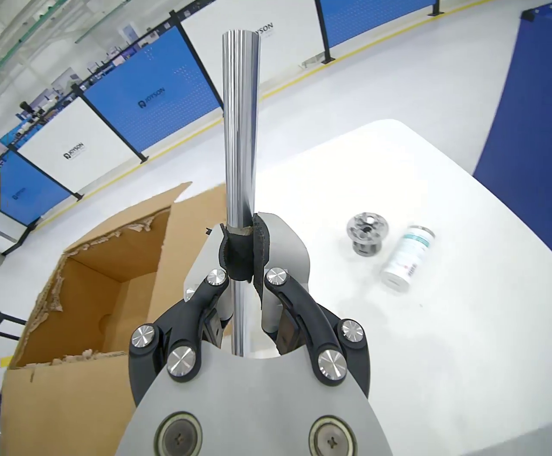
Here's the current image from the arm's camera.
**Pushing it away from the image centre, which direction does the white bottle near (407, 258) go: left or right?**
right

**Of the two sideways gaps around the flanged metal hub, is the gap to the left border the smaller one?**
no

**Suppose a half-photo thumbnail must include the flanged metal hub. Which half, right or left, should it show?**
right

